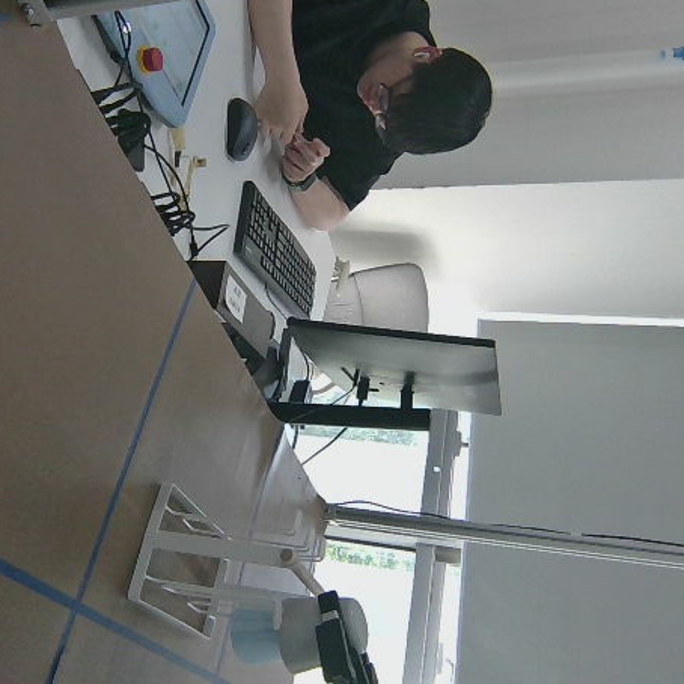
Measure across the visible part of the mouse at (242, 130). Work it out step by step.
Actual size ≈ 9.8 cm
Opposite edges: (242, 100), (242, 158)
Size in the image = 158 - 100 = 58 px
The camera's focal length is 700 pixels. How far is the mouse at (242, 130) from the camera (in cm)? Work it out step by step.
Depth = focal length × actual size / size in the image = 700 × 9.8 / 58 = 118.3 cm
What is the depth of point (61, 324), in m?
0.63
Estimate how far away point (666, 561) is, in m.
1.23
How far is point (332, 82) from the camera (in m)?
1.50
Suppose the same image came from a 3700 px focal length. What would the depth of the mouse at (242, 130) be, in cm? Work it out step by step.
Depth = focal length × actual size / size in the image = 3700 × 9.8 / 58 = 625.2 cm
